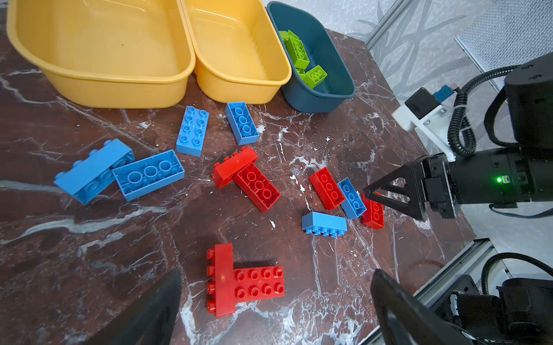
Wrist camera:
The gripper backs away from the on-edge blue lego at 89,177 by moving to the right.
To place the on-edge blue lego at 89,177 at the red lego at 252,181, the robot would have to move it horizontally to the right in the image.
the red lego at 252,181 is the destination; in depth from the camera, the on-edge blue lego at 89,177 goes farther
